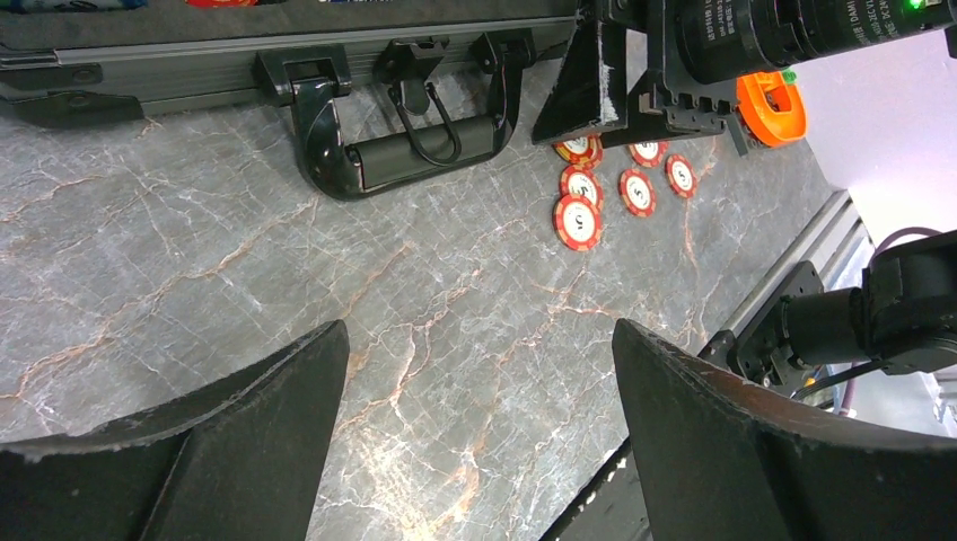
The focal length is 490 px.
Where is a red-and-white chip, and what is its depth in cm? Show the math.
Location: (576, 213)
Endpoints: (577, 195), (577, 250)
Span in the image = 250 - 195 = 55 px
Real span ~ 3.9 cm
Distance from the camera = focal length * real span / span in the image = 490 * 3.9 / 55 = 34.7 cm
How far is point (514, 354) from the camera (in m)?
0.282
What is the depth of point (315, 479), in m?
0.119
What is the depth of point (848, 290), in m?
0.403
